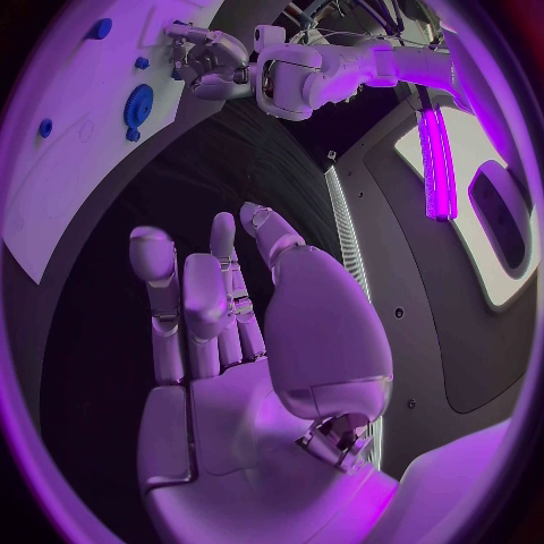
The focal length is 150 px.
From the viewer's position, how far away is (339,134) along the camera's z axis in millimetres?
2139

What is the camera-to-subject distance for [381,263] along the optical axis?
4.202 ft

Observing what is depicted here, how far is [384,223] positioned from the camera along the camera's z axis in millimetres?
1350

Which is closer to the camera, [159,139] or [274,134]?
[159,139]

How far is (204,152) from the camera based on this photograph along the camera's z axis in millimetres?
849

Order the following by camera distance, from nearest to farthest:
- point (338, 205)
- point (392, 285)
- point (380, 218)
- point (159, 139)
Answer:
point (159, 139) < point (392, 285) < point (380, 218) < point (338, 205)

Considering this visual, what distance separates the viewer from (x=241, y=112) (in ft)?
4.51

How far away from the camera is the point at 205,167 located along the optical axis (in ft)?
2.69

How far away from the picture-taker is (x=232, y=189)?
91.0 centimetres

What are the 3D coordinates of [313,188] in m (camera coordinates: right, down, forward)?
(0.607, -0.885, 1.867)

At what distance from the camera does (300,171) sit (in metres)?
1.80

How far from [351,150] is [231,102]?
6.895 feet

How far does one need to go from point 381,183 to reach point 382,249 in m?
0.78

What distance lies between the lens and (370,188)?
1.64 m

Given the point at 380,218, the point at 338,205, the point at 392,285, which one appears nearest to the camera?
the point at 392,285

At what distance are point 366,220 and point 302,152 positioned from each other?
4.507ft

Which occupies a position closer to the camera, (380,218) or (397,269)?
(397,269)

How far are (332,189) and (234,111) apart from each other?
1.78 m

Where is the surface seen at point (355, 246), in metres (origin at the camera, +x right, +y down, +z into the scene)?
(1.023, -0.237, 1.608)

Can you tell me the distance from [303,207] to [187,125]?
127.6 cm

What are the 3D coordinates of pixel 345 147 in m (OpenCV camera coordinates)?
(1.448, -1.858, 2.292)

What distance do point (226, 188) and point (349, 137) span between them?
262.1 cm

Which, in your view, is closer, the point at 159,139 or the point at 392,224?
the point at 159,139
